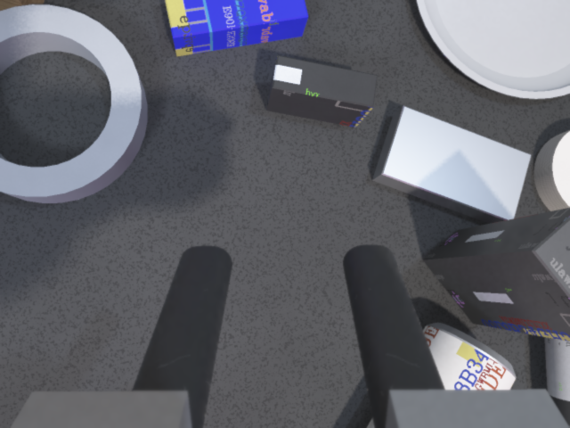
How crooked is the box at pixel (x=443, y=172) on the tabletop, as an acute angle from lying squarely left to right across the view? approx. 19°
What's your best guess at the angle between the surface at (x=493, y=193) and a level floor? approx. 0°
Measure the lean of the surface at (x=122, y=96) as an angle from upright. approx. 90°
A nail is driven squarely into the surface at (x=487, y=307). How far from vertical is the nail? approx. 90°
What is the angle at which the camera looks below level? approx. 80°
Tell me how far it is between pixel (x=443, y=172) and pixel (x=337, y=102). approx. 8 centimetres
